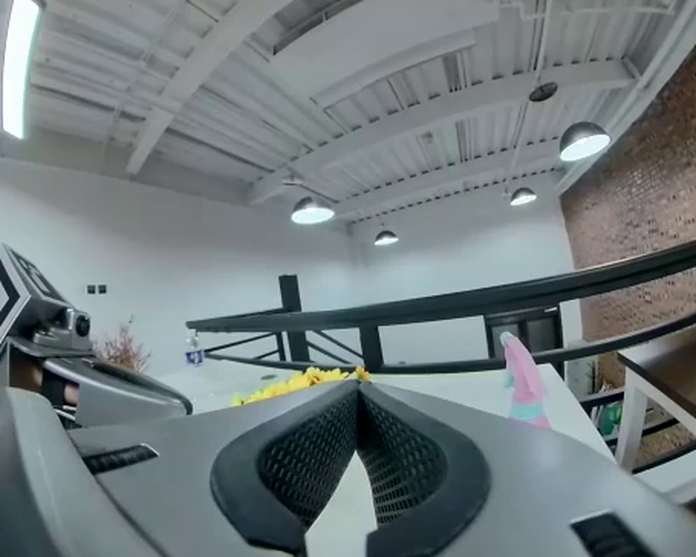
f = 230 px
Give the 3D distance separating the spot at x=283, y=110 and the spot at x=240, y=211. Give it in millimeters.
Just about 2000 millimeters.
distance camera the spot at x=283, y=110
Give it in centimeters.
About 217.2 centimeters.
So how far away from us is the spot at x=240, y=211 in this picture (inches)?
Maybe 144.6 inches.
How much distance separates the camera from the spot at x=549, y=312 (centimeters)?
Looks like 444.9 centimeters.
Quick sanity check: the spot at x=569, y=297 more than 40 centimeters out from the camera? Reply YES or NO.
YES
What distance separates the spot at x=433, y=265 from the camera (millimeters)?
About 5406 millimeters from the camera.
